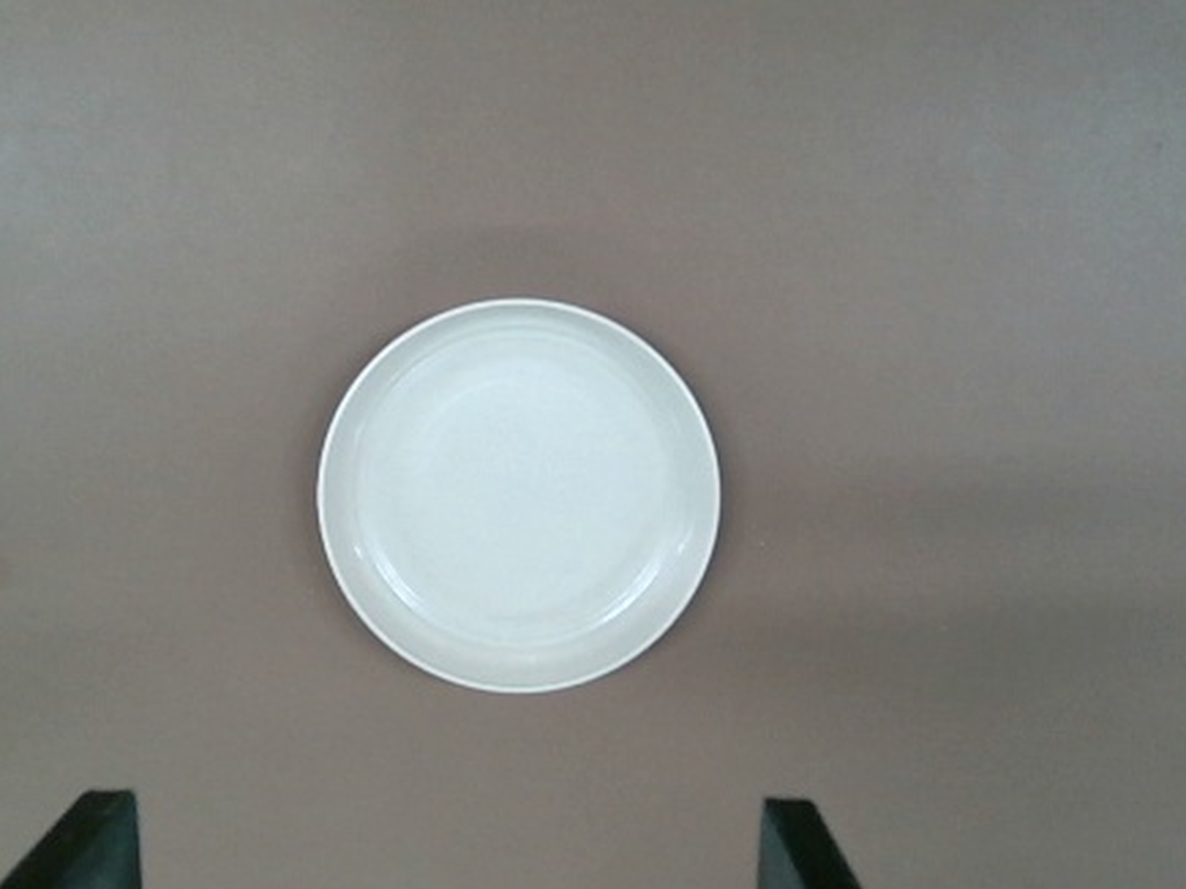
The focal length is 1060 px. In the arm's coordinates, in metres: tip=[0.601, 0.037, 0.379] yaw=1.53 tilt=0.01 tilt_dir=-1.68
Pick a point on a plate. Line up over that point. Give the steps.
Plate: at (516, 494)
Where the gripper would land: (509, 470)
Offset right in the image ≈ 0.004 m
Offset up in the image ≈ -0.013 m
Image right, in the arm's axes = (cos(yaw), sin(yaw)) = (cos(1.53), sin(1.53)) = (0.041, 0.999)
Image up, in the arm's axes = (-sin(yaw), cos(yaw)) = (-0.999, 0.041)
Move = offset right * image right + offset up * image up = 0.004 * (0.041, 0.999) + (-0.013) * (-0.999, 0.041) = (0.013, 0.003) m
Goal = tip + move = (0.601, 0.037) + (0.013, 0.003) = (0.614, 0.040) m
Distance to move = sqrt(0.013^2 + 0.003^2) = 0.013 m
Lined up to begin with (within 0.02 m)? 0.013 < 0.02, so yes
